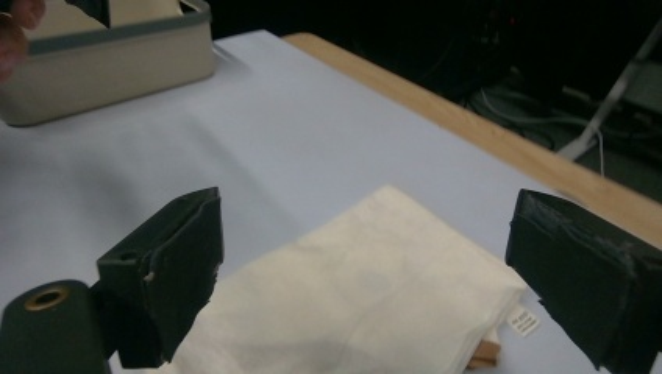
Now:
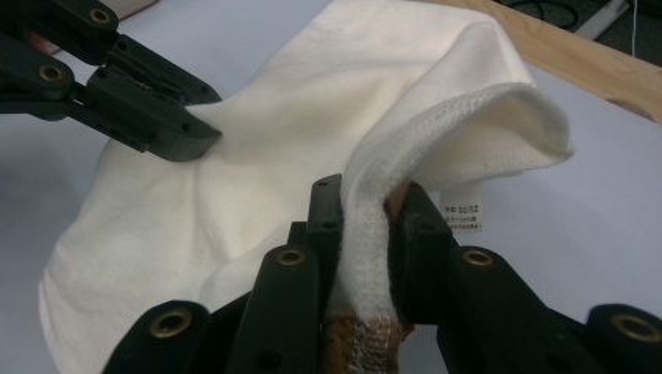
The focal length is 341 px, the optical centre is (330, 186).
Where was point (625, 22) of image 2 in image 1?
[594, 154]
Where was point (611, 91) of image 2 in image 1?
[556, 183]
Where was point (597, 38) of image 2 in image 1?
[571, 162]
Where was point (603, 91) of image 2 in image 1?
[550, 182]
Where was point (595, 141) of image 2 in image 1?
hidden
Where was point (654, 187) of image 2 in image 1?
hidden
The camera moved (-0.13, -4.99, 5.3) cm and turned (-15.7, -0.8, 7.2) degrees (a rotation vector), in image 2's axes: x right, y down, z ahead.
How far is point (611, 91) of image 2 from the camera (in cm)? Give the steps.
In image 1: (556, 183)
Lens distortion: small
Corrected for the turn = (556, 183) rotated by (15.7, 0.8, -7.2) degrees = (567, 55)
Shift in x = 567 - 611 = -44 px
Pixels from centre = 567 - 330 = 237 px
Depth = (focal length * move right - pixels from centre * move ahead) / shift = (341 * (-0.13) - 237 * 5.3) / (-44) = (-44.33 - 1256.1) / (-44) = -1300.43 / (-44) = 29.6 cm
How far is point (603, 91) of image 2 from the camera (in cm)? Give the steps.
In image 1: (550, 182)
Lens distortion: small
Corrected for the turn = (550, 182) rotated by (15.7, 0.8, -7.2) degrees = (561, 55)
Shift in x = 561 - 603 = -42 px
Pixels from centre = 561 - 330 = 231 px
Depth = (focal length * move right - pixels from centre * move ahead) / shift = (341 * (-0.13) - 231 * 5.3) / (-42) = (-44.33 - 1224.3) / (-42) = -1268.63 / (-42) = 30.2 cm
